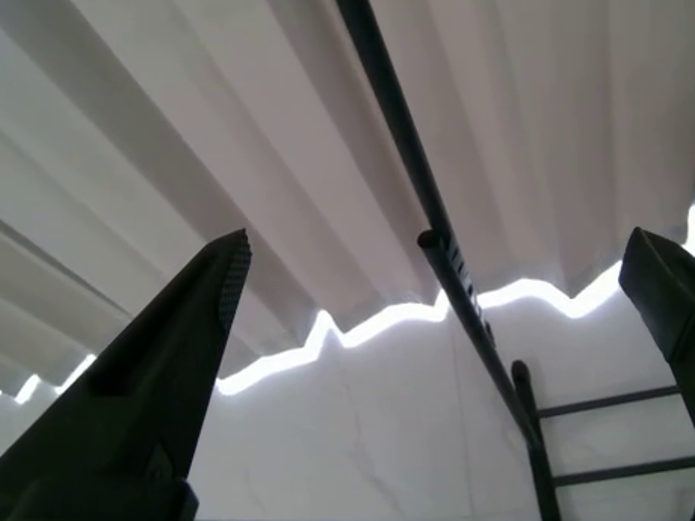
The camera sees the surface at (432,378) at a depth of forty-five inches.
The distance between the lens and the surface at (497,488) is thirty-eight inches.
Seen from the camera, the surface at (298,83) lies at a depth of thirty-one inches.
